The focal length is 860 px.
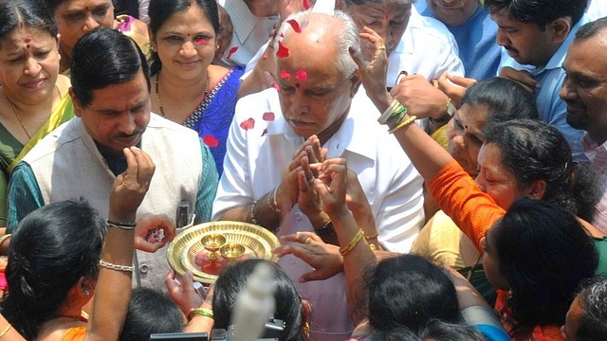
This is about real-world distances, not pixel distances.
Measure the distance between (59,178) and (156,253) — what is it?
0.54 m

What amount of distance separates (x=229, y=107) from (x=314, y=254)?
1566 mm

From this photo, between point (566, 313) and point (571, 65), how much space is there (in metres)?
1.54

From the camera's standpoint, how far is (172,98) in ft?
16.0

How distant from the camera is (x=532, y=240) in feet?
9.74

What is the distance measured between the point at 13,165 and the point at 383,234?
6.01ft

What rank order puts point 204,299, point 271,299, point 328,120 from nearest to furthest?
point 271,299
point 204,299
point 328,120

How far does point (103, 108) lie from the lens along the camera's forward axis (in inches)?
145

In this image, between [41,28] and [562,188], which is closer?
[562,188]

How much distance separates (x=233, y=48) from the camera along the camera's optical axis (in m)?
5.52

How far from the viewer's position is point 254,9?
5.55 metres

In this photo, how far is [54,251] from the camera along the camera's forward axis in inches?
117

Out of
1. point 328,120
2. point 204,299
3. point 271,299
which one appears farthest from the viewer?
point 328,120

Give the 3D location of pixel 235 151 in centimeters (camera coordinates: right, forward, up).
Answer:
(-33, 416, 9)

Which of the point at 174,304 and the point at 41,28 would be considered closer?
the point at 174,304

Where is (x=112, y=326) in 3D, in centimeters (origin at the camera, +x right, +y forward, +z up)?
(-65, 292, -53)

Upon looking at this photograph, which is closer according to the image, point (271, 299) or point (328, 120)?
point (271, 299)

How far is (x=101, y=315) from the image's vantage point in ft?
9.57

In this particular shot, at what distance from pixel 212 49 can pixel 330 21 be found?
3.25 feet

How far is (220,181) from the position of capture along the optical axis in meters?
4.18

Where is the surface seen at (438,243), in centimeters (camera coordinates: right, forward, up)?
(58, 370, -32)

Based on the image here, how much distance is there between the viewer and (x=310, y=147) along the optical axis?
3.66 metres

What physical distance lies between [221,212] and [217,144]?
2.62 feet
